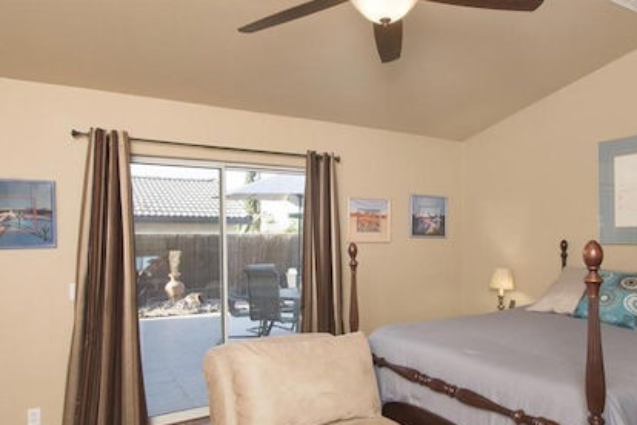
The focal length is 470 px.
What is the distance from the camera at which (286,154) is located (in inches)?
153

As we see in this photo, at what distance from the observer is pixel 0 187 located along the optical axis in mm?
3033

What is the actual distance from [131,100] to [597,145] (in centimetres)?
346

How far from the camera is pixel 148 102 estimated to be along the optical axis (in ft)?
11.3

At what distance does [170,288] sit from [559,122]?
11.1 feet

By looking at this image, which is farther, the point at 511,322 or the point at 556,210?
the point at 556,210

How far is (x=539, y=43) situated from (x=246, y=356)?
2746 millimetres

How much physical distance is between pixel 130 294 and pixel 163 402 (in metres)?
0.96

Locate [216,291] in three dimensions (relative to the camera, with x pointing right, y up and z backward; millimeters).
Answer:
(-787, -630, -3710)

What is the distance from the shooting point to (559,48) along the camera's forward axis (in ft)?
10.5

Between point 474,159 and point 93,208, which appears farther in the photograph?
point 474,159

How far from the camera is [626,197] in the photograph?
329cm

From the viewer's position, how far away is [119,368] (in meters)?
3.13

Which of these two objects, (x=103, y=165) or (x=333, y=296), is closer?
(x=103, y=165)

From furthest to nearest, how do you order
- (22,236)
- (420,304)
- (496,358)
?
(420,304), (22,236), (496,358)

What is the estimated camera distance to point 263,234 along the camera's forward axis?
3.92m

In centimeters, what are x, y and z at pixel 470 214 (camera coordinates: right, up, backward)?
(156, -3, -467)

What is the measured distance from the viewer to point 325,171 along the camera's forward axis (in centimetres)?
395

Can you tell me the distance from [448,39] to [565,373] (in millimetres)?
2176

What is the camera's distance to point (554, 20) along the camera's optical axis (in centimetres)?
287

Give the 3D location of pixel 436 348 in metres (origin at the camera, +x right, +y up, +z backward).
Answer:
(0.58, -0.67, -2.20)

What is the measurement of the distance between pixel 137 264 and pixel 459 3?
273 centimetres

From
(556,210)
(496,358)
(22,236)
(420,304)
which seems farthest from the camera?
(420,304)
